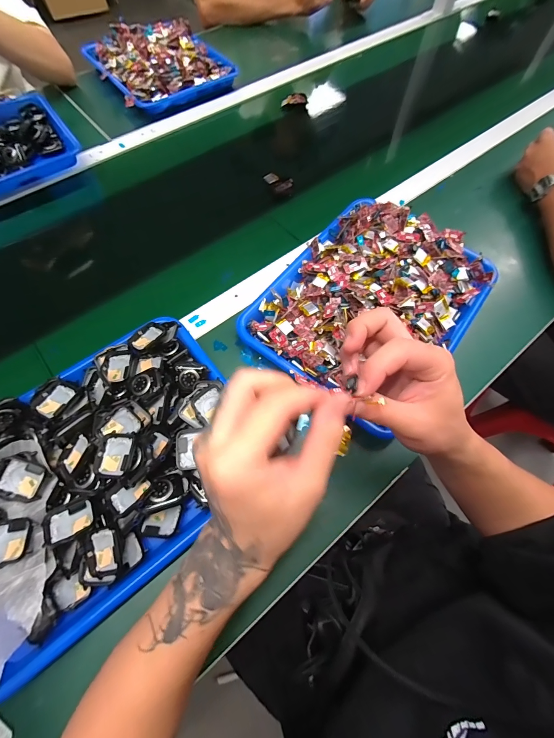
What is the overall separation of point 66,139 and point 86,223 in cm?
25.5

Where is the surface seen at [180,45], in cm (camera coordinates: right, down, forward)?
(-21.3, -71.5, 67.5)

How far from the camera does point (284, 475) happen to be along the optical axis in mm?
172

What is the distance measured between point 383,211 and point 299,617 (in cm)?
59.0

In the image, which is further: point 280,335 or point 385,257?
point 385,257

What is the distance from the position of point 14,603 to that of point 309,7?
122.7 cm

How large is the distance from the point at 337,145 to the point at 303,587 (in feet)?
4.796

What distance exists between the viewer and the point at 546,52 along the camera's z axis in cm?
131.4

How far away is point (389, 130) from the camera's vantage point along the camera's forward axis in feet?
3.676

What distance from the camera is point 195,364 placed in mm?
366

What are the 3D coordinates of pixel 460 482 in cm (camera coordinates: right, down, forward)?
(16.7, 10.3, 27.9)

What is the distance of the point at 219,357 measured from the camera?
1.358 ft

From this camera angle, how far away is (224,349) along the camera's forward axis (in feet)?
1.378

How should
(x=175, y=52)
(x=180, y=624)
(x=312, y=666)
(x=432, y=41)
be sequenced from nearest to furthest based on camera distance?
1. (x=180, y=624)
2. (x=312, y=666)
3. (x=175, y=52)
4. (x=432, y=41)

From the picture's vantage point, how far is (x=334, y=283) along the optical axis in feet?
1.395

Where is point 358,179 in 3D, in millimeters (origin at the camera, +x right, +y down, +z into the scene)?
(350, -812, 1312)

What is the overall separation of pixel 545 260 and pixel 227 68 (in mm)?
733

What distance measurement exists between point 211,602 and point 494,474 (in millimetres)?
246

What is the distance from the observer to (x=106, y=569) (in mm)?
300

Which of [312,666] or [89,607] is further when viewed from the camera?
[312,666]

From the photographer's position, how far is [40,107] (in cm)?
57.4

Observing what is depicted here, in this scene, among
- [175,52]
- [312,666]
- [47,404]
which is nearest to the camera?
[47,404]

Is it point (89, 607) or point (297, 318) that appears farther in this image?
point (297, 318)
